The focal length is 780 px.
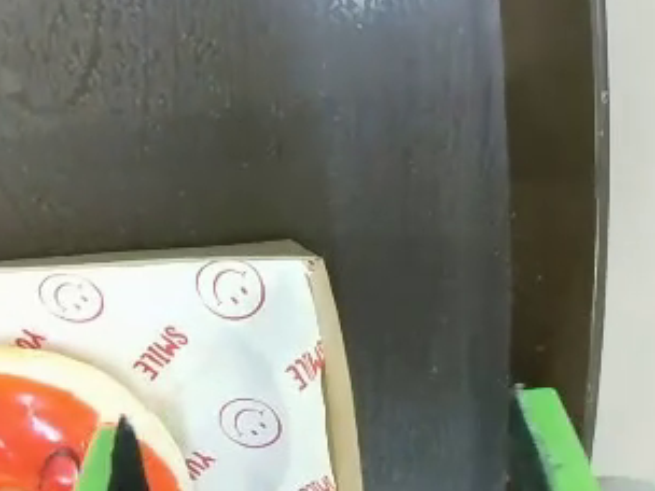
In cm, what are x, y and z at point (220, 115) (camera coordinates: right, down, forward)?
(-2.5, -3.1, 18.4)

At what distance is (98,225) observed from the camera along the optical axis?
7.61 inches

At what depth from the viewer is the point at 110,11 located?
0.175m

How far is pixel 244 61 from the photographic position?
180 millimetres

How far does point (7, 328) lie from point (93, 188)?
0.042m

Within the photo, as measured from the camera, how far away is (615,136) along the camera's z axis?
41.2 centimetres

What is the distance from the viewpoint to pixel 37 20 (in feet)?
0.572

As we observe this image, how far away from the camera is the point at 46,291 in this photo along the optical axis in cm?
16.8

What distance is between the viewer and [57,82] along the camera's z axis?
0.180m

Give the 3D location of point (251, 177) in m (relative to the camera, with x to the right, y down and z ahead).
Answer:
(-0.019, -0.017, 0.190)

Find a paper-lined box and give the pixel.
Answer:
(268, 393)

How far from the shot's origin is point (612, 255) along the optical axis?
0.437 meters
